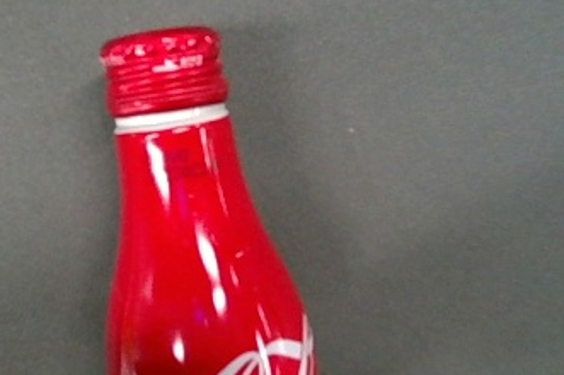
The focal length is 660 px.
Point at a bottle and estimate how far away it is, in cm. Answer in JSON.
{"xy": [212, 360], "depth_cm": 13.7}
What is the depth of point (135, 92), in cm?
13.8
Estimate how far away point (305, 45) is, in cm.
17.4
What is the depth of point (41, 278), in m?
0.184
